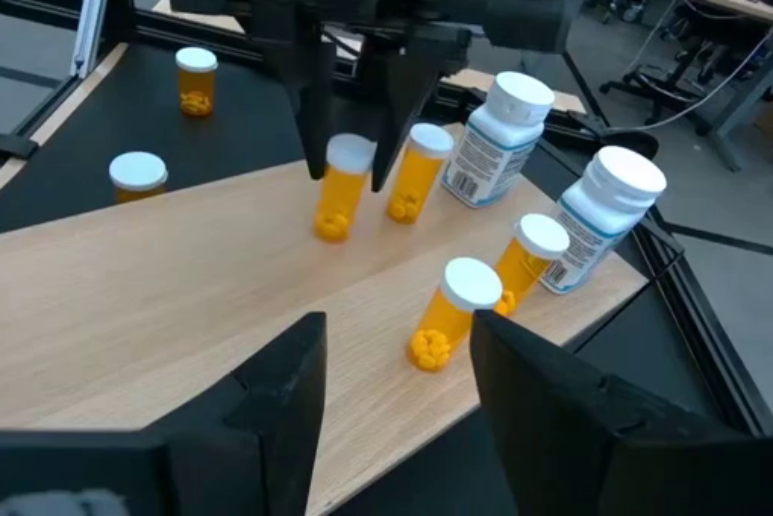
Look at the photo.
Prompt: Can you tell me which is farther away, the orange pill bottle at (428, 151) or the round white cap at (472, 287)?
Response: The orange pill bottle

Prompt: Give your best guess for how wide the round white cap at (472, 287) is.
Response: 25 millimeters

